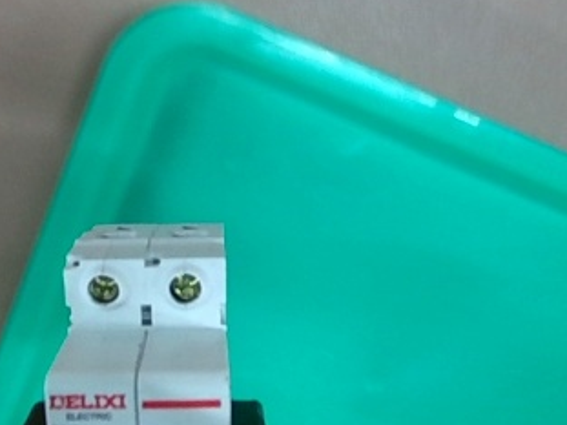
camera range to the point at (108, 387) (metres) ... 0.13
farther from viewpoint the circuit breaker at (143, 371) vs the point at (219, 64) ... point at (219, 64)
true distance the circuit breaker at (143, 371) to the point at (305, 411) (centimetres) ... 21
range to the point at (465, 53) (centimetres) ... 30
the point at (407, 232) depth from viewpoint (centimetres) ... 32
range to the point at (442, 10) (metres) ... 0.29
